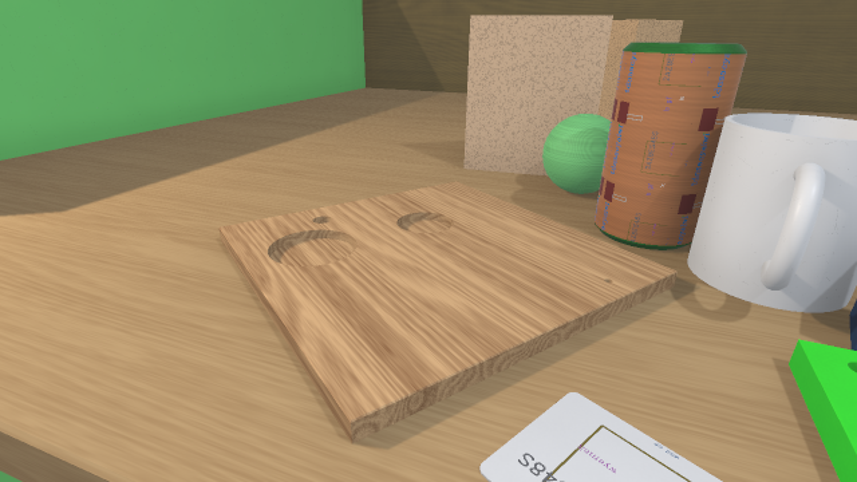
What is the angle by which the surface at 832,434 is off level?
90°
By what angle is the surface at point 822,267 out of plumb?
0°
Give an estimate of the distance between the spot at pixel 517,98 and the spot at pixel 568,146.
3.6 in
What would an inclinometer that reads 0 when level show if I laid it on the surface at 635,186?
90°
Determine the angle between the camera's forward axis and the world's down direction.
66°
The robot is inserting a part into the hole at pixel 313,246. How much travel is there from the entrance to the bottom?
0.2 in
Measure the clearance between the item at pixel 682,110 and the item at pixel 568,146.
1.0 in
